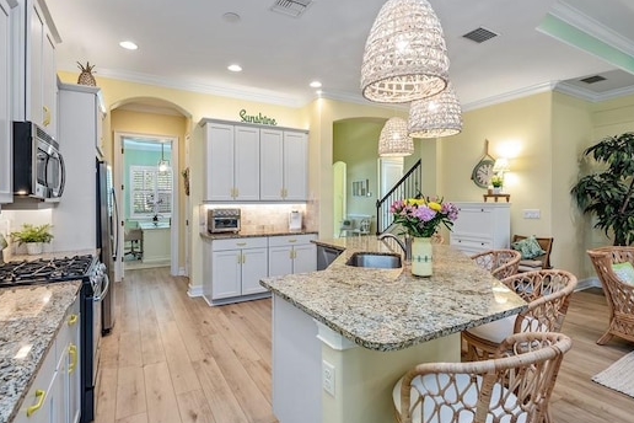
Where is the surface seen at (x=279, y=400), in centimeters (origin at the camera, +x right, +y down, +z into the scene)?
(-22, 106, 185)

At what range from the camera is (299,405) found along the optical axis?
165cm

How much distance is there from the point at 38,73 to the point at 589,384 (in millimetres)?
4375

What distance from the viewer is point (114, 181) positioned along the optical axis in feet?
17.5

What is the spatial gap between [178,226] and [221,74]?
120 inches

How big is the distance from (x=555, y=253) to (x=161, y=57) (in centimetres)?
594

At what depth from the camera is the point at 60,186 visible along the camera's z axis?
2.25 meters

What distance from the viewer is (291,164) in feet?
16.8

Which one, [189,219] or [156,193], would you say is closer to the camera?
[189,219]

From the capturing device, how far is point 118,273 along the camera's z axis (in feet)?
17.6

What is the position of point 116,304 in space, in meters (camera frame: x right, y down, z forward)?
(-2.71, 1.24, 4.29)

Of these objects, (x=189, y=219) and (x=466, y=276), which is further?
(x=189, y=219)

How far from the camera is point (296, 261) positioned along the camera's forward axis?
4867 millimetres

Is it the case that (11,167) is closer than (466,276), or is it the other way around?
(11,167)

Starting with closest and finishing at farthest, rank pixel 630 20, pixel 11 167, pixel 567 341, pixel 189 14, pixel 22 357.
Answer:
pixel 22 357, pixel 567 341, pixel 11 167, pixel 189 14, pixel 630 20

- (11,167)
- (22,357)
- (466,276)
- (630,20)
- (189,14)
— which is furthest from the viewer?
(630,20)

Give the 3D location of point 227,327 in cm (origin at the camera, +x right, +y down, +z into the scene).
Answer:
(-99, 128, 359)

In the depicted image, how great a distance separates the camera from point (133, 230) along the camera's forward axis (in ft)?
23.9

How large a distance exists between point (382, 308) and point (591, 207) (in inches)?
206

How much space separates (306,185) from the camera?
5.29m

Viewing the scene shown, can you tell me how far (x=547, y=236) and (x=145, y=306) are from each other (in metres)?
5.62

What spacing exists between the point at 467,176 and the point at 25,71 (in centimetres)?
579

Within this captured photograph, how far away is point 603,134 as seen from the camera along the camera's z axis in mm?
5372
